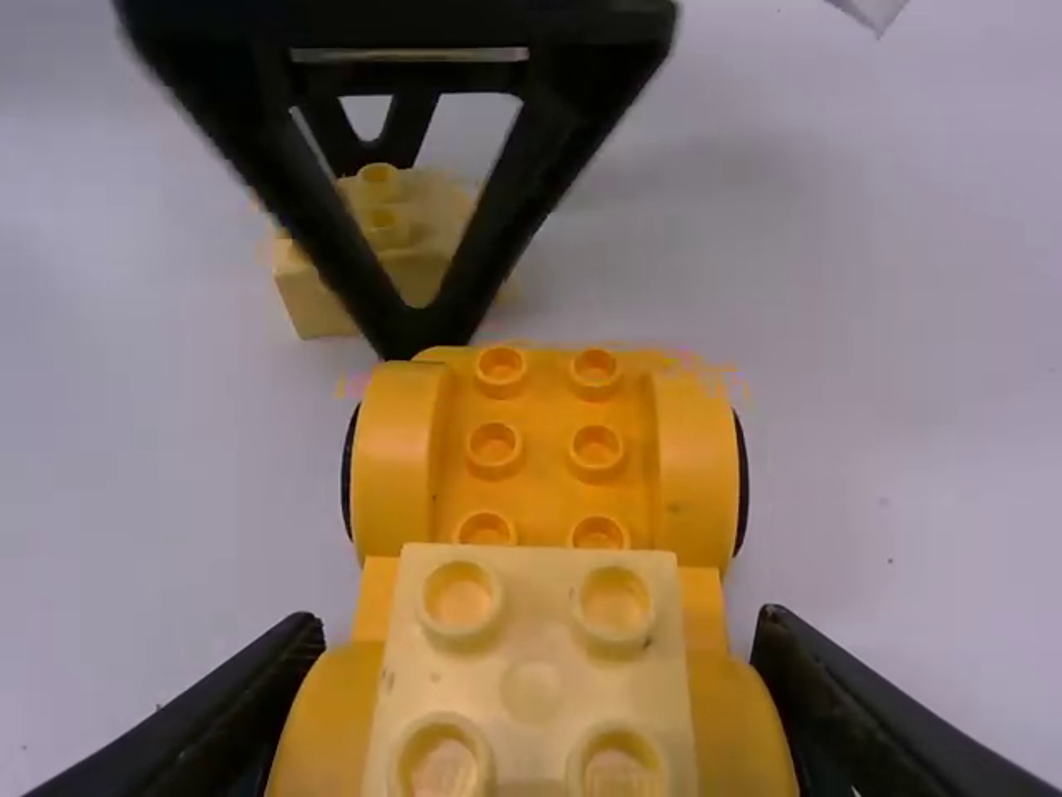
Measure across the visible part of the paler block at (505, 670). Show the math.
True size ≈ 3.1 cm
Edges: (381, 669), (685, 672)
Apparent size = √((685 - 381)² + (672 - 669)²) = 304 px
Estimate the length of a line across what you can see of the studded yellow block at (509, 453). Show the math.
True size ≈ 5.4 cm
Edges: (353, 447), (738, 463)
Apparent size = √((738 - 353)² + (463 - 447)²) = 385 px
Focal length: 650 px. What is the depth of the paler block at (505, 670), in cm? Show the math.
Depth = focal length × true size / apparent size = 650 × 3.1 / 304 = 6.6 cm
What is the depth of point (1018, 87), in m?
0.215
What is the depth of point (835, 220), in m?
0.174
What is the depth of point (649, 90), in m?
0.217
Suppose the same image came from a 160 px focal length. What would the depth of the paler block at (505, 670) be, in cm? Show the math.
Depth = focal length × true size / apparent size = 160 × 3.1 / 304 = 1.6 cm
